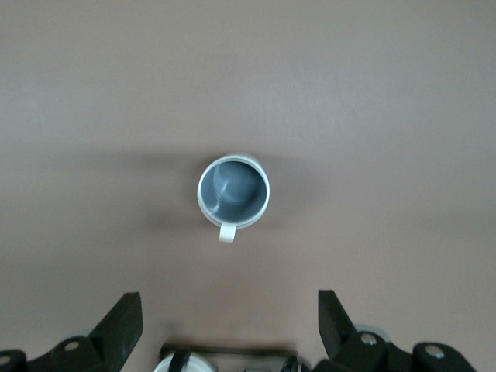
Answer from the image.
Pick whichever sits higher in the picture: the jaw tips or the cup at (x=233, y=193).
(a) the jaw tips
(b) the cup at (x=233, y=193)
(b)
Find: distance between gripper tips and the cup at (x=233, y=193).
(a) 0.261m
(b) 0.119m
(a)
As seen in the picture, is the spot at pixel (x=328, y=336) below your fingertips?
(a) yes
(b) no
(a)
